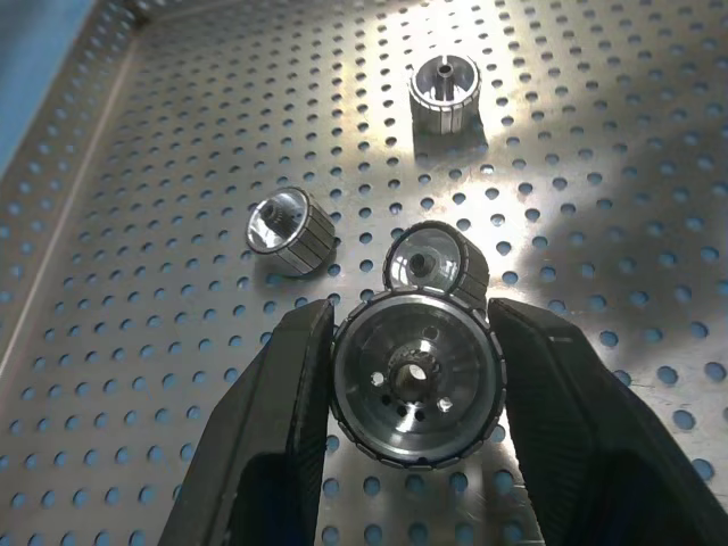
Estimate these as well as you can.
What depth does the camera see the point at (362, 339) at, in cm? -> 9.7 centimeters
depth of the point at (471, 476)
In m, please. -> 0.150 meters
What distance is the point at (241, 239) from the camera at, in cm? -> 22.6 centimeters
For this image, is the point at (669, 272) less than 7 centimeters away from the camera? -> nope
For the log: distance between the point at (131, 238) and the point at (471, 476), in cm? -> 21.0 centimeters
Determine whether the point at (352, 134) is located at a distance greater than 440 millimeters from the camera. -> nope
